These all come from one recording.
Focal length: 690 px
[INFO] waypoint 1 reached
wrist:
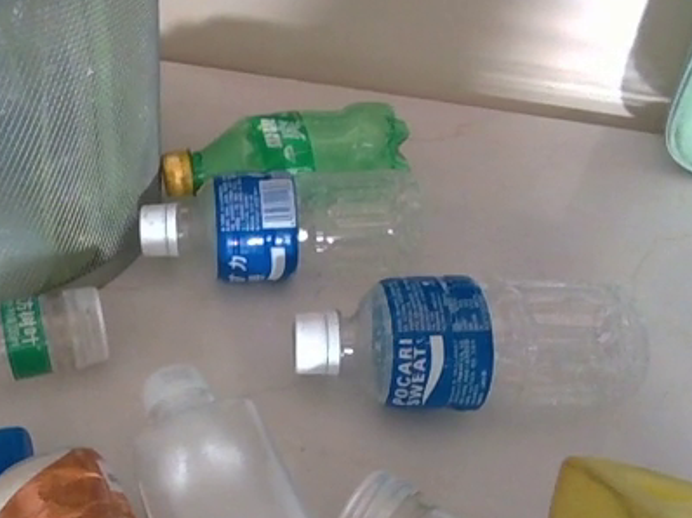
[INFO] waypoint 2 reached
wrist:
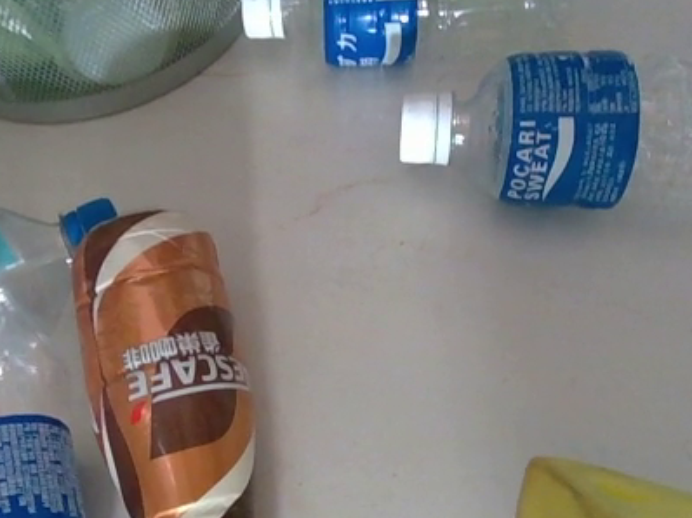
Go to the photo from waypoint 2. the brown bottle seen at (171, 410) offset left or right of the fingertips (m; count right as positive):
-0.026
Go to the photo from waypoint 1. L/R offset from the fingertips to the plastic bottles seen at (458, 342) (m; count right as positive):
0.092
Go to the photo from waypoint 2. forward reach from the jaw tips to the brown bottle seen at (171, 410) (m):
0.102
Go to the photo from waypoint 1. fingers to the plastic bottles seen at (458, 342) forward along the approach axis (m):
0.185
